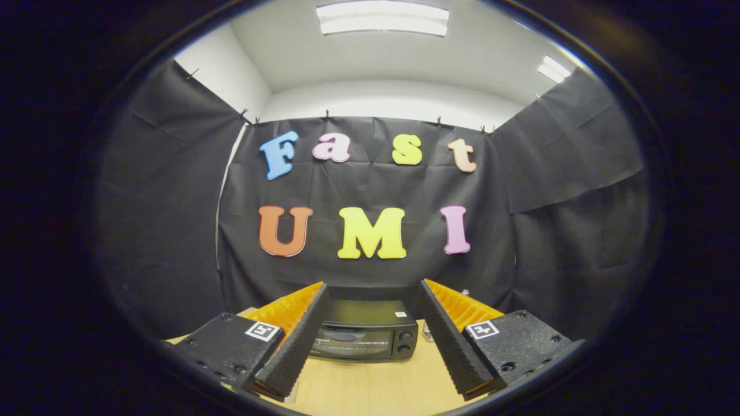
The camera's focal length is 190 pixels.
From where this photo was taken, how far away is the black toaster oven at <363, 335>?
Around 370mm.
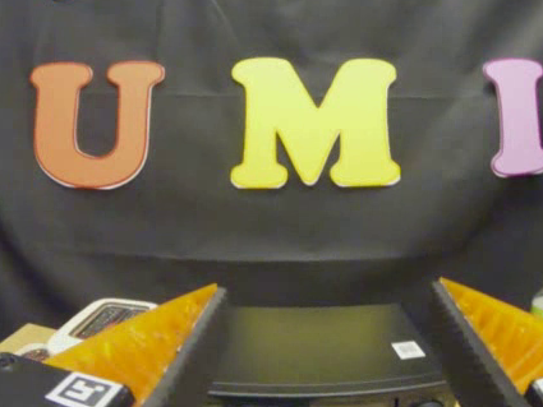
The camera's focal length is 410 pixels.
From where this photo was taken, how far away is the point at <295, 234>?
Around 816mm.
